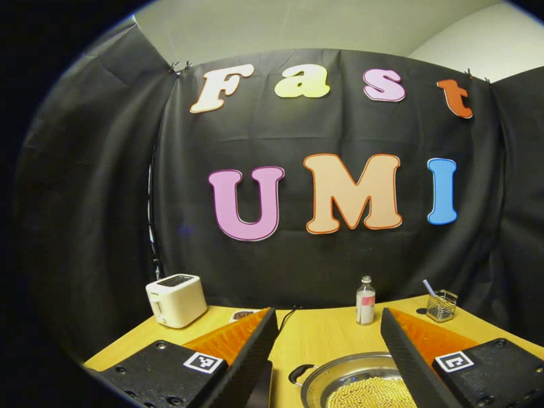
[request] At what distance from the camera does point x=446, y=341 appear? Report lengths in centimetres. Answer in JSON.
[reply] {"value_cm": 6}
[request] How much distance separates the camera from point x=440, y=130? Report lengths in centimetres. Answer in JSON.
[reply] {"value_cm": 61}
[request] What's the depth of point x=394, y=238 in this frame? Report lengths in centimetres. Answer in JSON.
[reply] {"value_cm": 68}
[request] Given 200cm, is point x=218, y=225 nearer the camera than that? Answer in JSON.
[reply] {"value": true}
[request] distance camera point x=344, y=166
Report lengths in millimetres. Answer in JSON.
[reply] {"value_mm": 713}
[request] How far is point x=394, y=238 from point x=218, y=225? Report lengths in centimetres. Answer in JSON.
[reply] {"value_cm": 67}
